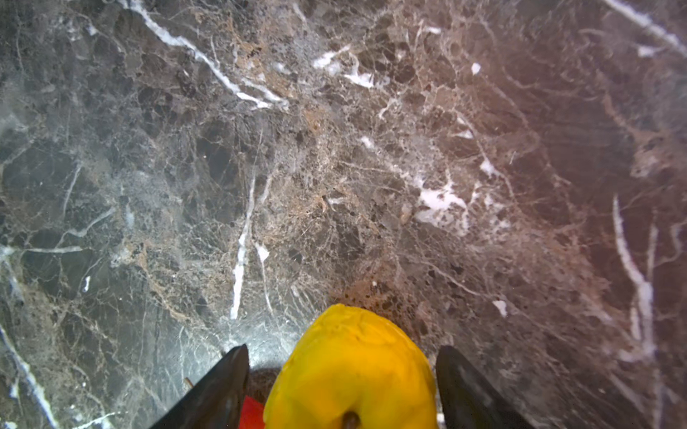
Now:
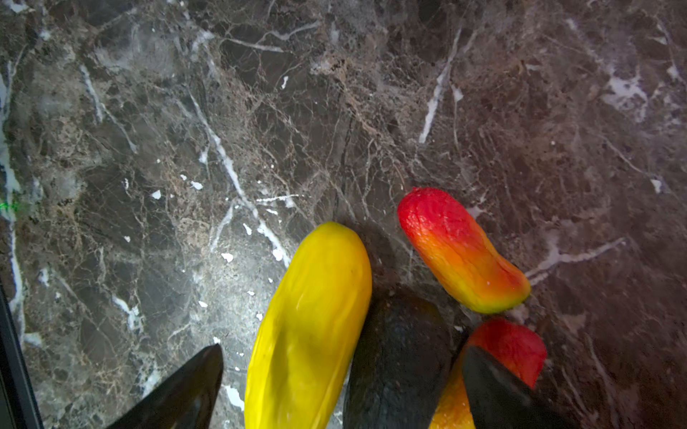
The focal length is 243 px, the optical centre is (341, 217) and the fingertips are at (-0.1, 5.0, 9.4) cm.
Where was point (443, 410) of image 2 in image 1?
out of view
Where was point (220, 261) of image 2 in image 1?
out of view
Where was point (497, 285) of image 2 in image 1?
out of view
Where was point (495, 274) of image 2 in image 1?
out of view
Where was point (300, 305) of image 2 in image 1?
out of view
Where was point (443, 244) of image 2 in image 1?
out of view
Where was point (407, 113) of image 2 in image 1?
[213, 287]
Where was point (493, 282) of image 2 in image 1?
out of view
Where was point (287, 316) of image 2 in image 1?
out of view
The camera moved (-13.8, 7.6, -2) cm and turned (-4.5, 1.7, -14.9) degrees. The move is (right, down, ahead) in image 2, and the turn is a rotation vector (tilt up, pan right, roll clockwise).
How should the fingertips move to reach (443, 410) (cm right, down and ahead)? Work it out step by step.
Match in image 1: out of view, so can't triangulate
Depth ~ 13.6 cm
Right of the camera ~ 5.8 cm
Down from the camera ~ 10.1 cm
From the fingertips = (right, down, depth) - fingertips = (5.8, 10.1, 13.6) - (-0.1, 5.0, 9.4) = (5.9, 5.1, 4.2) cm
Between the fingers? no
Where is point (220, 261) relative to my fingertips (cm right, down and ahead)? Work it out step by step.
Match in image 1: out of view, so can't triangulate
Depth ~ 17.1 cm
Right of the camera ~ -8.5 cm
Down from the camera ~ 2.9 cm
From the fingertips = (right, down, depth) - fingertips = (-8.5, 2.9, 17.1) - (-0.1, 5.0, 9.4) = (-8.4, -2.1, 7.7) cm
Between the fingers? no
